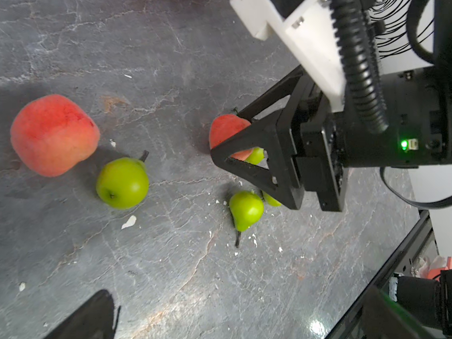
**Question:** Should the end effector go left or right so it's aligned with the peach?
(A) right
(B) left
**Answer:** B

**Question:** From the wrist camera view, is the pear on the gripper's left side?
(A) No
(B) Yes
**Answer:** B

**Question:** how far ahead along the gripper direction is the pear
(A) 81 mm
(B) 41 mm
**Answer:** A

